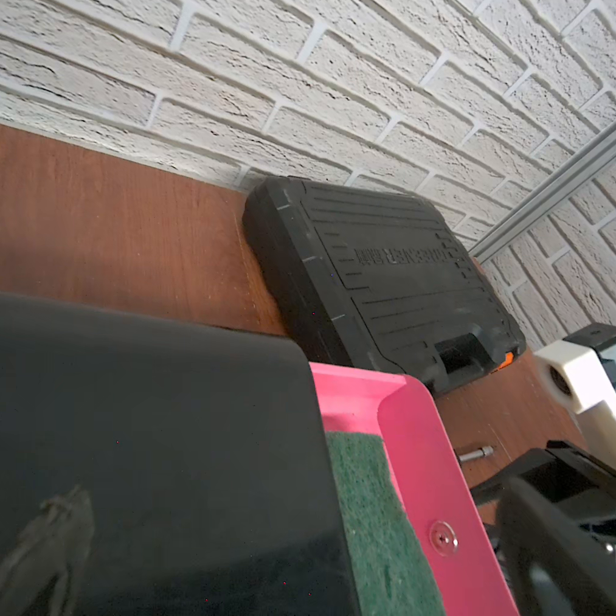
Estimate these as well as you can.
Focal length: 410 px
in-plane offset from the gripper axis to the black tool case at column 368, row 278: Right 0.08m / down 0.13m.
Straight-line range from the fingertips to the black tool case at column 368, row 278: 0.36m.
